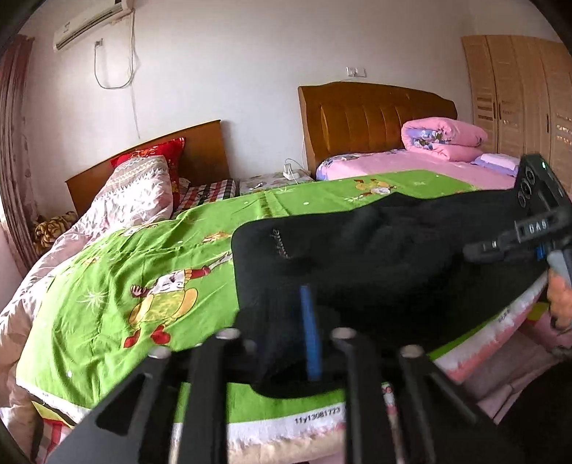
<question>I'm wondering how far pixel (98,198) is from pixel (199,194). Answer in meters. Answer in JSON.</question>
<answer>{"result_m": 0.710}</answer>
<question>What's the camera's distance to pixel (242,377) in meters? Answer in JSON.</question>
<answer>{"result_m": 0.067}</answer>
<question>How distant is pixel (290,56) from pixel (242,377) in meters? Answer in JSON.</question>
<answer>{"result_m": 1.909}</answer>
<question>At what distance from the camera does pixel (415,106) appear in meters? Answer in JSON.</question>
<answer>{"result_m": 1.607}</answer>
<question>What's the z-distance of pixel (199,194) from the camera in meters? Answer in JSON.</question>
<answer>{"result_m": 1.386}</answer>
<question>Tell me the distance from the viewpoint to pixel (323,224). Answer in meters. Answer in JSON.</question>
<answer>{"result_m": 0.258}</answer>
